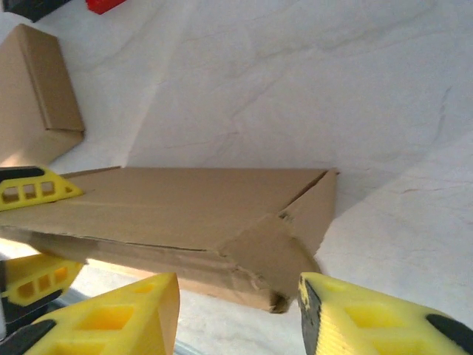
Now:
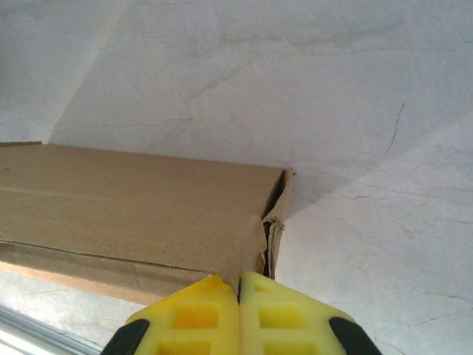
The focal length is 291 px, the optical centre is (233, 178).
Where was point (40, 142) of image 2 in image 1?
[119, 166]
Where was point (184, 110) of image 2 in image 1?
[230, 125]
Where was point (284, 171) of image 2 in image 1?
[326, 171]
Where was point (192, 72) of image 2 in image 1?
[234, 91]
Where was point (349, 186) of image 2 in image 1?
[397, 180]
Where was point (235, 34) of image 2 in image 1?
[268, 50]
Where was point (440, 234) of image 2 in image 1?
out of view
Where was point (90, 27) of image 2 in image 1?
[149, 67]
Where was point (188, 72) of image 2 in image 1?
[231, 92]
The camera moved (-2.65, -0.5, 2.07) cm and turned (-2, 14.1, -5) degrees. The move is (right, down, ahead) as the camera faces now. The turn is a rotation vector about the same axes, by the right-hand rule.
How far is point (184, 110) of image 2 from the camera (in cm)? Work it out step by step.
Same point in image 1: (230, 125)
Lens distortion: small
Without the rotation = (230, 125) rotated by (2, -14.1, 5) degrees = (162, 109)
Disparity in x = 162 - 184 = -22 px
Pixels from centre = 162 - 233 = -71 px
Depth = (focal length * move right - pixels from centre * move ahead) / disparity = (291 * (-2.65) - (-71) * 2.07) / (-22) = (-771.15 - (-146.97)) / (-22) = -624.18 / (-22) = 28.4 cm
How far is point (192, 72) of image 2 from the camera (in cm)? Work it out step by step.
Same point in image 1: (234, 91)
Lens distortion: small
Without the rotation = (234, 91) rotated by (2, -14.1, 5) degrees = (169, 74)
Disparity in x = 169 - 192 = -23 px
Pixels from centre = 169 - 233 = -64 px
Depth = (focal length * move right - pixels from centre * move ahead) / disparity = (291 * (-2.65) - (-64) * 2.07) / (-23) = (-771.15 - (-132.48)) / (-23) = -638.67 / (-23) = 27.8 cm
